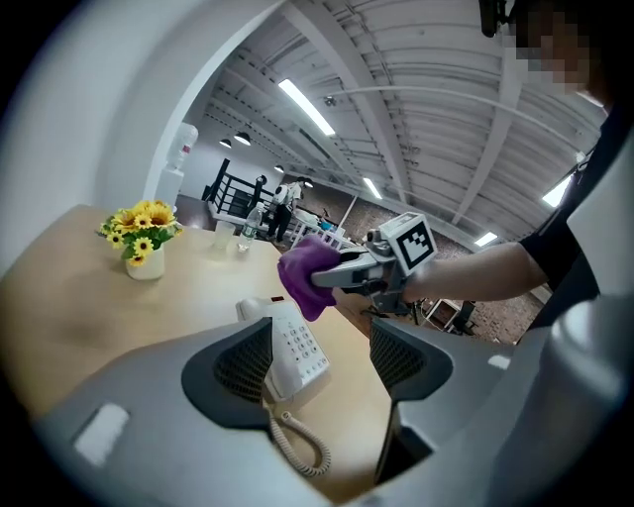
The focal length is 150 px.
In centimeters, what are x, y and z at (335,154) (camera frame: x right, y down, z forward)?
(47.3, -266.6, 380.7)

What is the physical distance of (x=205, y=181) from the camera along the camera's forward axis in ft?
13.408

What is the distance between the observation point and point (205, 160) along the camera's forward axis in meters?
3.824

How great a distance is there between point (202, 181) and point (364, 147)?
5024mm

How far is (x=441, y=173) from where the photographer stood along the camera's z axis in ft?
7.547

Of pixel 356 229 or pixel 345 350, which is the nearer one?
pixel 345 350

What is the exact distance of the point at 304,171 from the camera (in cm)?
550.2

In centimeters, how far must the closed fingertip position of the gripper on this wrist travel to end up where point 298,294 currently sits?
11.6

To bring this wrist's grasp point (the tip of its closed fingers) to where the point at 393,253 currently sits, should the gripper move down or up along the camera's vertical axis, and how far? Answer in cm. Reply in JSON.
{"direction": "up", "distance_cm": 4.7}

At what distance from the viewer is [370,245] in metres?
0.237

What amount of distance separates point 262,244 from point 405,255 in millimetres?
805

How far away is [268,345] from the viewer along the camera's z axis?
0.079 meters

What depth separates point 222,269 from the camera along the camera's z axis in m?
0.461

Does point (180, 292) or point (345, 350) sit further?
point (345, 350)

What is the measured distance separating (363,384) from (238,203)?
408.5cm

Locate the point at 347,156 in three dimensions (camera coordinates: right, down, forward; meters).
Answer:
(0.837, -2.704, 3.935)

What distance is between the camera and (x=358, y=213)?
5.154m

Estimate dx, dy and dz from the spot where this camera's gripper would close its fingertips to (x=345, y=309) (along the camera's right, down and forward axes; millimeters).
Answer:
(412, 892, 2133)

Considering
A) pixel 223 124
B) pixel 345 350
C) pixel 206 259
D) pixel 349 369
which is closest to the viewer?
pixel 349 369

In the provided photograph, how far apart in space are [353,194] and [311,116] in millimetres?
3579

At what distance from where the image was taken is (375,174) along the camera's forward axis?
13.452ft

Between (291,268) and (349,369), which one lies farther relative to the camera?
(349,369)

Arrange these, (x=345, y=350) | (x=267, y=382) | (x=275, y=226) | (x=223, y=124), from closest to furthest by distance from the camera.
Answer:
(x=267, y=382) → (x=345, y=350) → (x=275, y=226) → (x=223, y=124)

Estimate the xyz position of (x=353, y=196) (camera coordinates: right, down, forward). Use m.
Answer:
(1.260, -1.930, 5.219)

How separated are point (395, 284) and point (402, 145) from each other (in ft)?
10.654

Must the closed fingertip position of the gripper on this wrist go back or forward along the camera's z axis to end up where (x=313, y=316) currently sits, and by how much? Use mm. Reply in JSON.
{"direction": "forward", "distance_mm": 112}

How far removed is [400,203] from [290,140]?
160.27 inches
